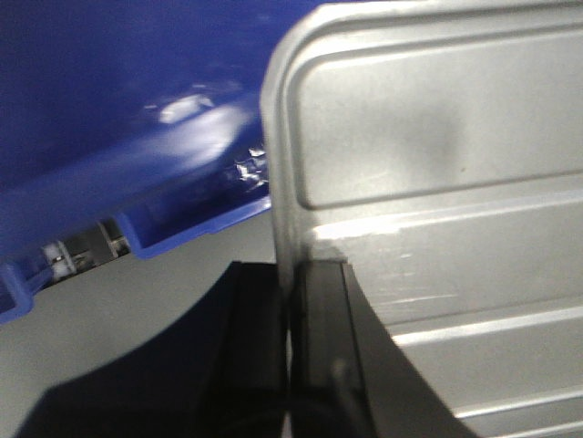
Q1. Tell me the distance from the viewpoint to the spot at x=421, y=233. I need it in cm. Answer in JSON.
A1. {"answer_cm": 13.3}

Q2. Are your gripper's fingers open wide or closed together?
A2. Closed, or nearly so

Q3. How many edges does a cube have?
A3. Twelve edges

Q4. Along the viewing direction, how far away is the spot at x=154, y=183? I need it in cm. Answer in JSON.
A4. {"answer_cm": 11.1}

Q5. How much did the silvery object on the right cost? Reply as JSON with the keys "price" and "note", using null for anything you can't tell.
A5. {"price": null, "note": "The photo doesn't show what it cost, so I can't tell."}

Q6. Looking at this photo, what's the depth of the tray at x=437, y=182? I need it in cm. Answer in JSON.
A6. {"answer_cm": 12.9}

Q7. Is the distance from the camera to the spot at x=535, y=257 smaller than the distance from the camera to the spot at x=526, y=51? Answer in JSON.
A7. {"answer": false}

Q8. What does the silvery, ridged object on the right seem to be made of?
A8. It seems to be made of metal.

